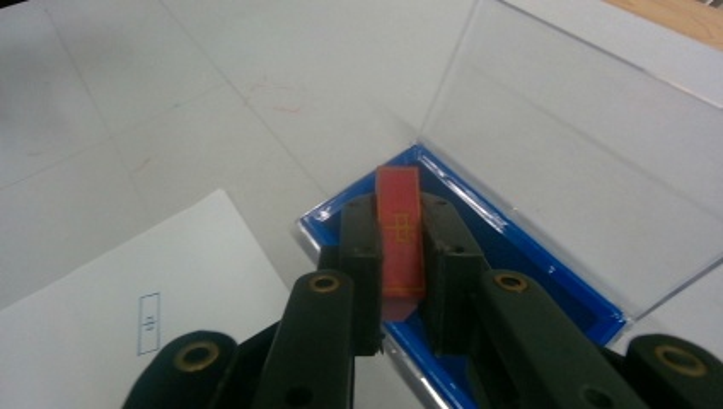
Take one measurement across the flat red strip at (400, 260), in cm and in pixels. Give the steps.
Physical span ≈ 4.0 cm
Opposite edges: (397, 165), (403, 318)
Span in pixels = √((403 − 397)² + (318 − 165)²) = 153 px
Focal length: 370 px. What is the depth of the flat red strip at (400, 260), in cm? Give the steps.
Distance from the camera = focal length × physical span / span in pixels = 370 × 4.0 / 153 = 9.7 cm
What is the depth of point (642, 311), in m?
0.173
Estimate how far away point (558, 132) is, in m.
0.236
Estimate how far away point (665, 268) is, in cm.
18.4
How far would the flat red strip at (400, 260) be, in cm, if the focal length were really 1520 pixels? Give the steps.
Distance from the camera = focal length × physical span / span in pixels = 1520 × 4.0 / 153 = 39.7 cm
